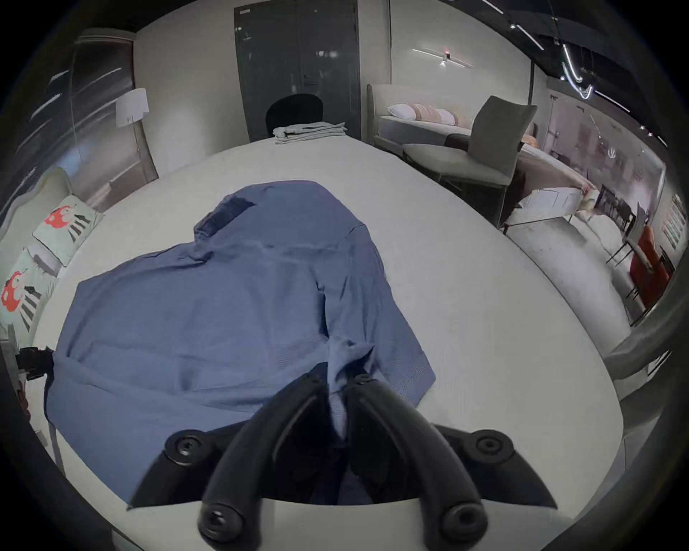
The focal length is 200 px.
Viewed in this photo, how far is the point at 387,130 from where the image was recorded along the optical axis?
194.4 centimetres

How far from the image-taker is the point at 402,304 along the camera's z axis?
0.561 ft

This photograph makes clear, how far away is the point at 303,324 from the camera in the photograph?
0.459 feet

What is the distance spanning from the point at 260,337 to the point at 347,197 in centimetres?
24.5

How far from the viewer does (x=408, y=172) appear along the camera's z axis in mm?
399

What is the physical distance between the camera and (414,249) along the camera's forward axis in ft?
0.718

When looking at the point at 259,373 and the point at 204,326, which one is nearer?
the point at 259,373

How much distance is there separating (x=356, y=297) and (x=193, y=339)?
0.148 m

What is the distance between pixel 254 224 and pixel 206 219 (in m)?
0.074

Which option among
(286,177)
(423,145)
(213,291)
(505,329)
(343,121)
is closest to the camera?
(505,329)

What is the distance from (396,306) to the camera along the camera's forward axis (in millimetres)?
155

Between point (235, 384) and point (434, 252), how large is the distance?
228 mm

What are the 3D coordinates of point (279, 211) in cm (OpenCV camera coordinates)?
(-8.4, -8.4, 24.3)

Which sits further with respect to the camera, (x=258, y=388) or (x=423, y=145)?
(x=423, y=145)

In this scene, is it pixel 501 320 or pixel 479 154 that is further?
pixel 479 154

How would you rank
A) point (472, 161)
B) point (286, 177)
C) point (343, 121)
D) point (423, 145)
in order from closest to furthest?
point (286, 177) < point (472, 161) < point (423, 145) < point (343, 121)

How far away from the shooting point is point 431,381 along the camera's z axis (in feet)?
0.389

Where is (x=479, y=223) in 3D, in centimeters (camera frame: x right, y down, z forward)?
(20.7, -8.1, 26.2)

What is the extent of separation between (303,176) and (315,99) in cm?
153.5

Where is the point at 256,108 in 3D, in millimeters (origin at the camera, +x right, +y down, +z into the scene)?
(-1057, -2004, 1736)

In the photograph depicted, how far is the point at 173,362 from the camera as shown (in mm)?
123

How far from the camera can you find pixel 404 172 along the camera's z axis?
1.300 ft

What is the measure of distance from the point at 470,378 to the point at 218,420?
0.587 ft
